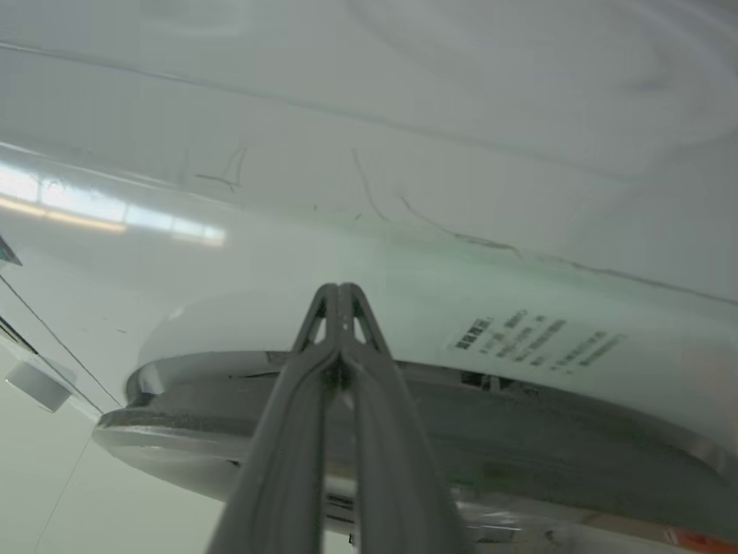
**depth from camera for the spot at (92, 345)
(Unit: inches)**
Estimated at 7.6 in.

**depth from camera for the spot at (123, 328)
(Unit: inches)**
Estimated at 6.8 in.

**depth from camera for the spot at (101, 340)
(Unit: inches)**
Estimated at 7.3 in.

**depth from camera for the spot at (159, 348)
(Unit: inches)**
Estimated at 7.1 in.

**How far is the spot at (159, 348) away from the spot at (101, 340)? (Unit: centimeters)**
Estimated: 3.6 cm.

